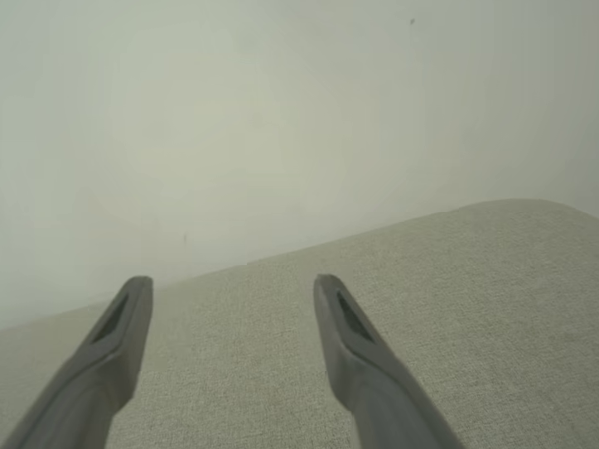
farther of the surface at (499, 341) and the surface at (579, 125): The surface at (579, 125).
d_depth(the surface at (557, 198), the surface at (437, 387)): 14.6 inches.
the surface at (417, 129) distance from viewpoint: 22.8 inches.
the surface at (253, 107) distance from viewpoint: 21.6 inches.
the surface at (499, 341)–the surface at (579, 125) distance: 17.6 inches.
sensor-to-surface at (575, 195) distance: 25.0 inches.
